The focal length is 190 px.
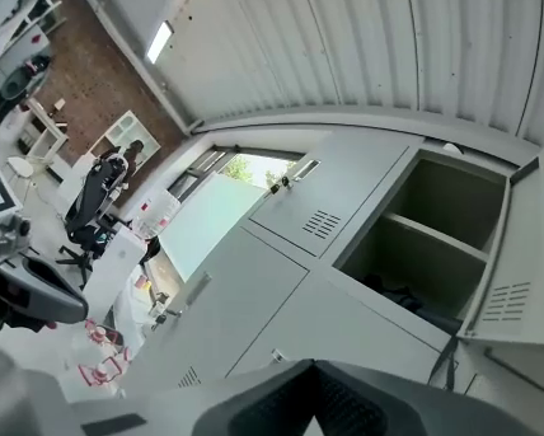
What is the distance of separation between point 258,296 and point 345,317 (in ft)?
0.577

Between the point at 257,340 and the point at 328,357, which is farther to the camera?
the point at 257,340

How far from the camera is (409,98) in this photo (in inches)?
45.12

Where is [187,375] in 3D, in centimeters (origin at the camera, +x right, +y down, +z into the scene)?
(-20.0, 31.6, 32.1)

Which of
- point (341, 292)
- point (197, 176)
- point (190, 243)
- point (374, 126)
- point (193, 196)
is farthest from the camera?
point (197, 176)

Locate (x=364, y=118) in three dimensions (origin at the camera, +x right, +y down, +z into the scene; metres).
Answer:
(0.688, -0.827, 1.392)

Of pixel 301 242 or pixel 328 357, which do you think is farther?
pixel 301 242

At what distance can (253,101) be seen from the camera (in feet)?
8.157

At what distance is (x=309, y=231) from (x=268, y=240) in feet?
0.327

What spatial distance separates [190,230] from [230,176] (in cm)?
96.3

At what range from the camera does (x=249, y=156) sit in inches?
112.25

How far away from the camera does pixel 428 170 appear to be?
42.4cm

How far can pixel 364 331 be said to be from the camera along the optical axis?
0.750ft

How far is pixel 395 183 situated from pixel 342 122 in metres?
1.443

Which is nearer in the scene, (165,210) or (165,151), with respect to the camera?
(165,210)

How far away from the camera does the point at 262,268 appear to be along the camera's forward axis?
40.5 centimetres

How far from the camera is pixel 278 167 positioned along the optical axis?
7.617ft

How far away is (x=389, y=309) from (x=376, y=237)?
24.2cm

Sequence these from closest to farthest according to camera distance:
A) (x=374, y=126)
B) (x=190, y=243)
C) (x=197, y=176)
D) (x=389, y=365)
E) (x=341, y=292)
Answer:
(x=389, y=365) < (x=341, y=292) < (x=374, y=126) < (x=190, y=243) < (x=197, y=176)

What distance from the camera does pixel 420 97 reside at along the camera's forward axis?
1.076 metres

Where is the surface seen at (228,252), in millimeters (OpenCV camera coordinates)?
(-113, 85, 493)

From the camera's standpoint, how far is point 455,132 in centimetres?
88.0

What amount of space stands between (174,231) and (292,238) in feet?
7.980
